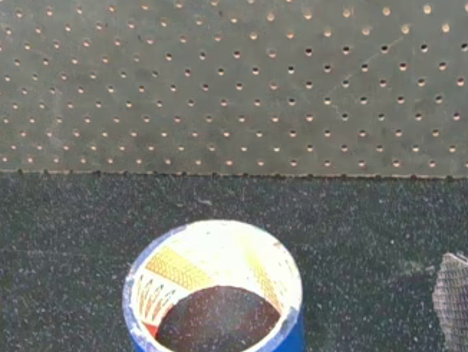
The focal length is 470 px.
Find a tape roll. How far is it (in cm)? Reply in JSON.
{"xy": [211, 257], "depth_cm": 27.5}
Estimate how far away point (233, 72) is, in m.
0.346
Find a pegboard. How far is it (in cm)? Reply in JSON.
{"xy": [394, 19], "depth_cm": 30.8}
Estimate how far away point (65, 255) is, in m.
0.330
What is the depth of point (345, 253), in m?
0.301
